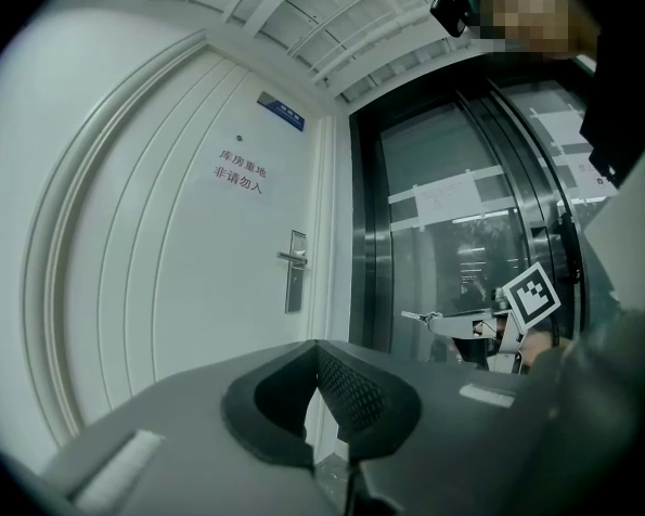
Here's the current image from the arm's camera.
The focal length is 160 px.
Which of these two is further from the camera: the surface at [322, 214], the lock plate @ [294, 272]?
surface at [322, 214]

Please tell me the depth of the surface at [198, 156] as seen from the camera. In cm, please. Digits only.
40.9

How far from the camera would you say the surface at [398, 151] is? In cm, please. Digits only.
89.9

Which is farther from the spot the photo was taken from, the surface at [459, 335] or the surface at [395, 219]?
surface at [395, 219]

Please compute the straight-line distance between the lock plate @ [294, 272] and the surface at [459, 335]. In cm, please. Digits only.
53.7

